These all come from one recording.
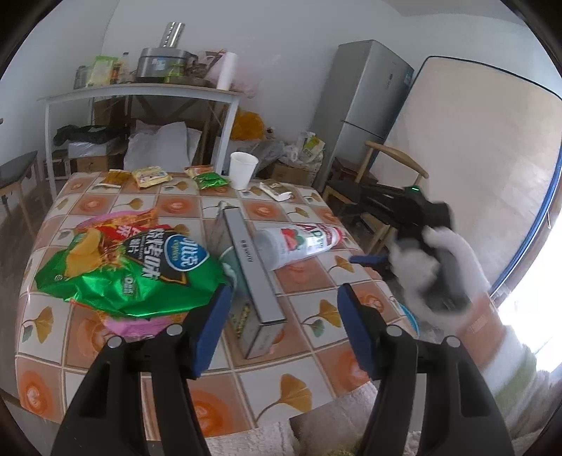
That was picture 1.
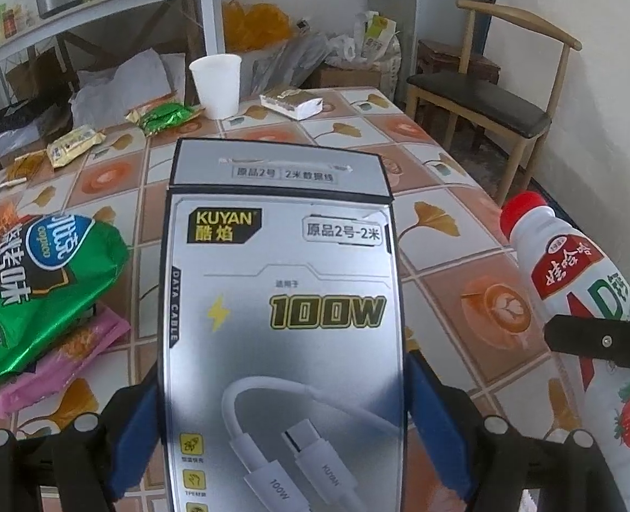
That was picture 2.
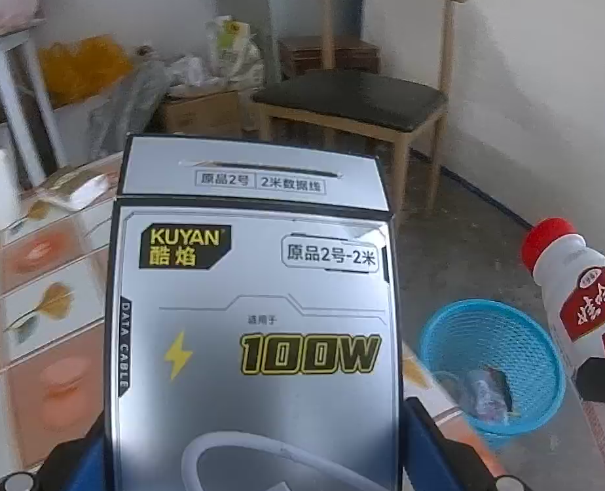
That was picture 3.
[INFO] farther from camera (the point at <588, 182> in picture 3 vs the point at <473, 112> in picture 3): the point at <473, 112> in picture 3
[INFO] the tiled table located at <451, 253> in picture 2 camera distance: 25.8 centimeters
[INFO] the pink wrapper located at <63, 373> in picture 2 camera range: 14.8 centimeters
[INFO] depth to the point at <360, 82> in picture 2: 138.5 centimeters
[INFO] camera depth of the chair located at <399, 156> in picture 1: 108.5 centimeters
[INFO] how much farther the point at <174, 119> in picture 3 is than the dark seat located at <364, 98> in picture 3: 50.2 centimeters
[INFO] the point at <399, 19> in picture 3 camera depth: 137.0 centimeters
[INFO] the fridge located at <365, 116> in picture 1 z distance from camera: 161.2 centimeters
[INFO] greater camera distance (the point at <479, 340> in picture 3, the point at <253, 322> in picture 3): the point at <479, 340> in picture 3
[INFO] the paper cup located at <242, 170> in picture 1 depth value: 52.1 centimeters
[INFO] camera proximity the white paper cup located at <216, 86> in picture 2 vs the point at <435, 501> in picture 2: the point at <435, 501> in picture 2
